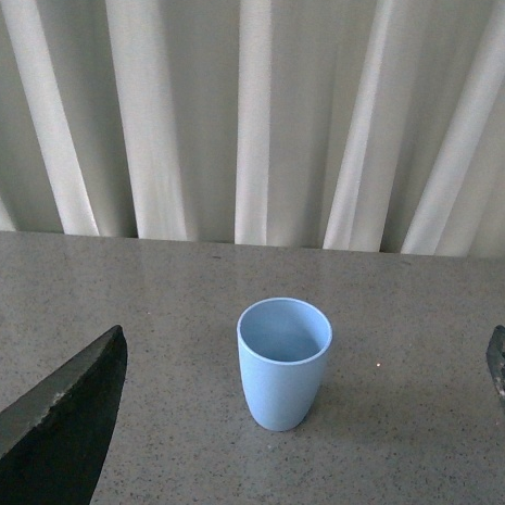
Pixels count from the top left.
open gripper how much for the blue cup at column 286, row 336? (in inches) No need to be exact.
3 in

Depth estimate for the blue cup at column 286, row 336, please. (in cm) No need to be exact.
40 cm

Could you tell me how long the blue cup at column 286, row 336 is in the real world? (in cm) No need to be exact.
12 cm

